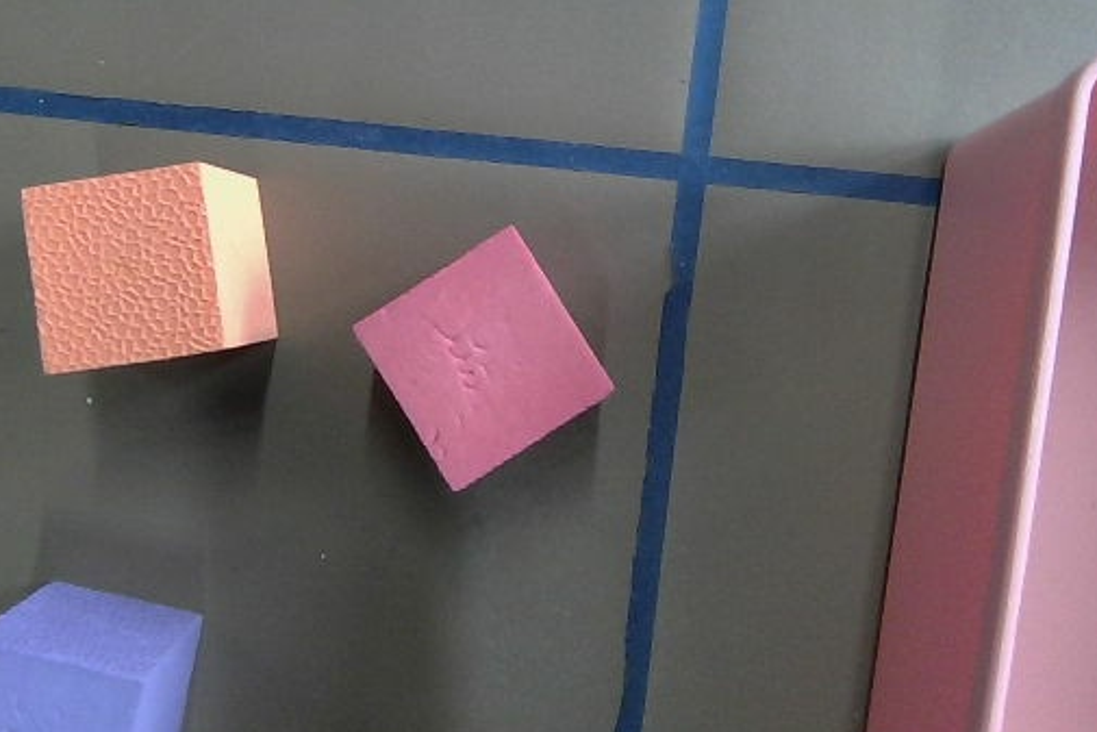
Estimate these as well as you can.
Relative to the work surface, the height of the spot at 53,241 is 0.060 meters.
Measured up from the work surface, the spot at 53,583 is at 0.000 meters.
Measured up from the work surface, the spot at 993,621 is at 0.096 meters.
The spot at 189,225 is 0.060 meters above the work surface.
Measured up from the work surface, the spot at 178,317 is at 0.061 meters.
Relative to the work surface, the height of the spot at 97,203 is 0.060 meters.
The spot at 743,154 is 0.000 meters above the work surface.
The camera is 0.369 meters above the work surface.
